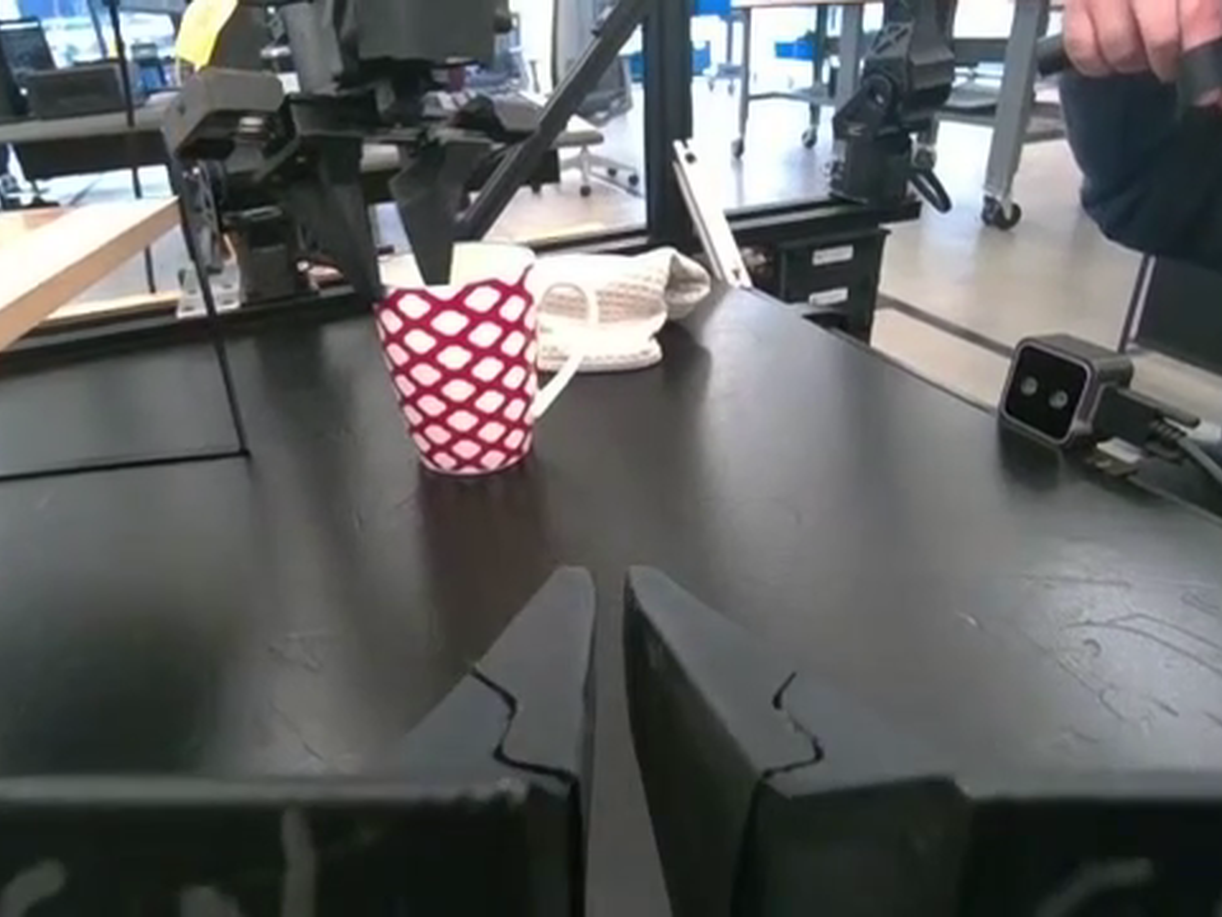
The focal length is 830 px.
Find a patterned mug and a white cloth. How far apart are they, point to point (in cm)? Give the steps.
Patterned mug: pixel (456, 327), depth ≈ 39.6 cm
White cloth: pixel (647, 289), depth ≈ 55.7 cm
Gap in the image plane ≈ 12.6 cm
Depth gap = 55.7 - 39.6 = 16.1 cm
Total distance = √(gap in the image plane² + depth gap²) = √(12.6² + 16.1²) = 20.4 cm
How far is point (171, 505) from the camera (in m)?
0.446
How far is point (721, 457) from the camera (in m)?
0.442
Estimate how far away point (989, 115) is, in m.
3.706
